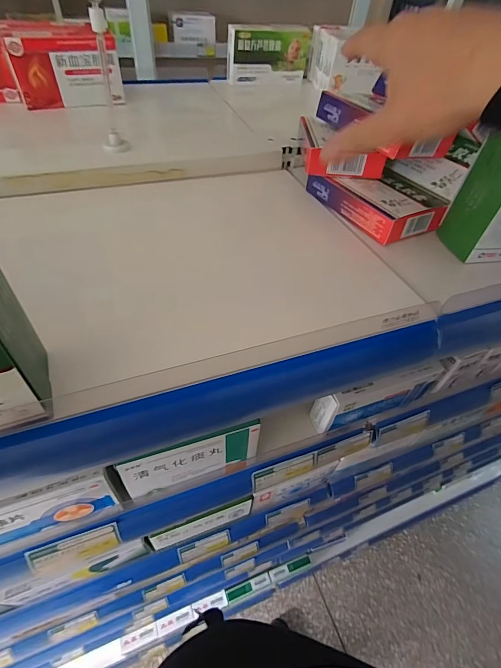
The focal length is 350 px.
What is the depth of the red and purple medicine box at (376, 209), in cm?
35.7
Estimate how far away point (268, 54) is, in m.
0.596
